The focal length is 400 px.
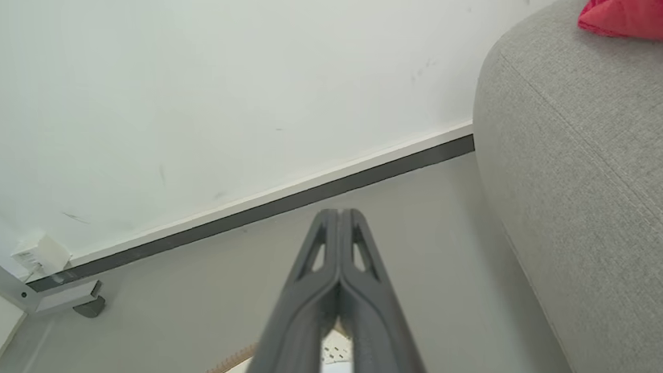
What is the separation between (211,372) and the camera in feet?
1.560

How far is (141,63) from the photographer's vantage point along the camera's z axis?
0.692 meters

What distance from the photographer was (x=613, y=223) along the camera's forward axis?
233 millimetres

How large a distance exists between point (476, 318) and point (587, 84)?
1.191 ft

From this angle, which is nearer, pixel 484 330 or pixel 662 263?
pixel 662 263

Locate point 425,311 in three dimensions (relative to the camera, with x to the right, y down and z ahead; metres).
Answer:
(0.140, 0.187, 0.582)

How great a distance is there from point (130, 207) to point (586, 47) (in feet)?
2.933

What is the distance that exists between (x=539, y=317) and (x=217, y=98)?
630 mm

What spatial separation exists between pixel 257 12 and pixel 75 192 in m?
0.577

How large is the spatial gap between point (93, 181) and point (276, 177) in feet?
1.274

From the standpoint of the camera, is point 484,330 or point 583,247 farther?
point 484,330

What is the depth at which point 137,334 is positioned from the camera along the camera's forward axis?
797 mm

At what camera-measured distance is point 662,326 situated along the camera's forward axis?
193 mm

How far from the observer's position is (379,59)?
682 mm

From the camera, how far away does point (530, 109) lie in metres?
0.332

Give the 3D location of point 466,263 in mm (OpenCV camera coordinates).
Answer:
(213, 122, 615)

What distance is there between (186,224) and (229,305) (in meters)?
0.250

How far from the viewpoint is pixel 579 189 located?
26.5 centimetres

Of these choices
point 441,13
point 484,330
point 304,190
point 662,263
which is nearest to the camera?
point 662,263

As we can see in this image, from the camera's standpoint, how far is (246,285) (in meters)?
0.777

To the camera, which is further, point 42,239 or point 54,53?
point 42,239

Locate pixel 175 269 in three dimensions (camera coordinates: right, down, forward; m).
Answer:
(-0.358, 0.191, 0.910)

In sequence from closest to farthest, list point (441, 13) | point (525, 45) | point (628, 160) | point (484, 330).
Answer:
point (628, 160)
point (525, 45)
point (484, 330)
point (441, 13)
